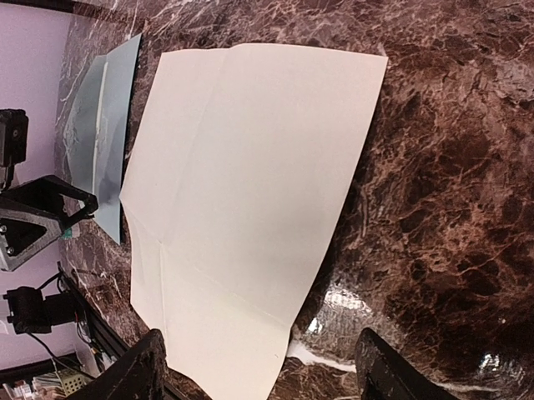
In the wrist view, how should the gripper be shifted to sit in line with the envelope at <253, 131>? (Unit: millimetres) Roughly is fine.
left 4 mm and up 57 mm
How far in front of the end effector tip, along its axis, is the envelope at <253, 131>? (Unit: millimetres) Roughly is fine.
87 mm
